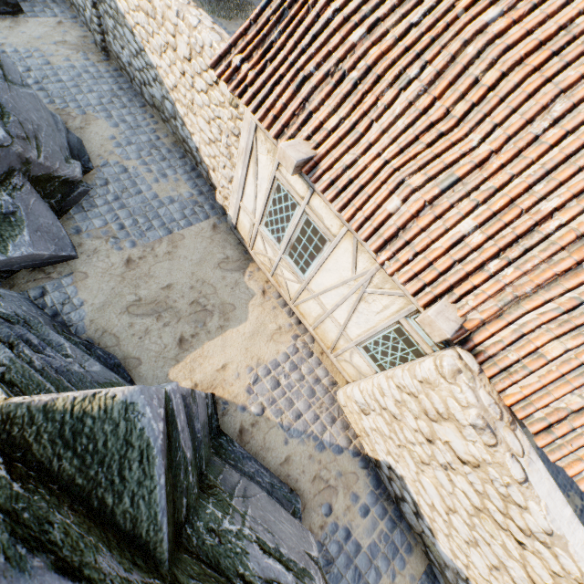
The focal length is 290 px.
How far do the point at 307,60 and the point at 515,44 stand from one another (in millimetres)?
2523

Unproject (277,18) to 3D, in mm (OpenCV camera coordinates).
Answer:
(-207, -3992, 4266)

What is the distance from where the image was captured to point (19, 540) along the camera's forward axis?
181 centimetres

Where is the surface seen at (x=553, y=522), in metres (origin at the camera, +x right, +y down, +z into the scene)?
(2.70, 2.38, 3.01)

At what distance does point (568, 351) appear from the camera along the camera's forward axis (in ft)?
10.7

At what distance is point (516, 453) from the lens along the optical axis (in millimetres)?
3191

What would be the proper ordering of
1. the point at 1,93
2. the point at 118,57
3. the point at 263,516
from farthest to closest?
the point at 118,57, the point at 1,93, the point at 263,516

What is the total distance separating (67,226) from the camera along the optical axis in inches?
231

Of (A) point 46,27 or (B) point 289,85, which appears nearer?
(B) point 289,85

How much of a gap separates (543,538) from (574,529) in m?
0.31

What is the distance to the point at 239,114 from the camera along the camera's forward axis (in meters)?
5.04

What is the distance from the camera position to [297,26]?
4.18 metres

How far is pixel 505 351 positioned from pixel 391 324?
1412mm

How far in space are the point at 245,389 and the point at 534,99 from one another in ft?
19.3

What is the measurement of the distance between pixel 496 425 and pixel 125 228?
7.13 meters

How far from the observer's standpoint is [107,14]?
7246 mm

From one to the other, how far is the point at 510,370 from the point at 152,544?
13.2ft

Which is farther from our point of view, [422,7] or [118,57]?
[118,57]

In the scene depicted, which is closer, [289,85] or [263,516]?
[263,516]

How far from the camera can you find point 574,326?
127 inches

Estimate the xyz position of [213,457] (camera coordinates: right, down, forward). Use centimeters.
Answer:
(-114, 240, 423)

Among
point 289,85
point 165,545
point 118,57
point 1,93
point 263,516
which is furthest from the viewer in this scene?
point 118,57

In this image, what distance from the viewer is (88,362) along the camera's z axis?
13.9ft
